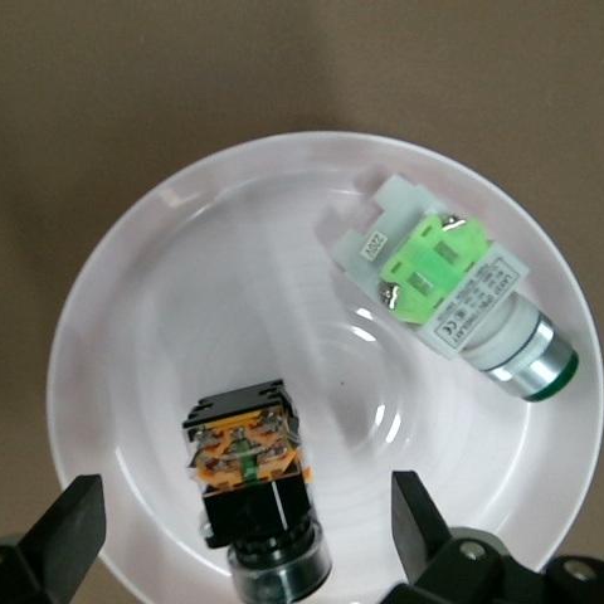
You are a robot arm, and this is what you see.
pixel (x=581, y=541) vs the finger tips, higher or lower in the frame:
lower
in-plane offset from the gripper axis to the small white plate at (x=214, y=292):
left by 1.2 cm; up by 6.2 cm
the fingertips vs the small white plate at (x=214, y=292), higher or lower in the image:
lower
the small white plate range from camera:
17.3 cm
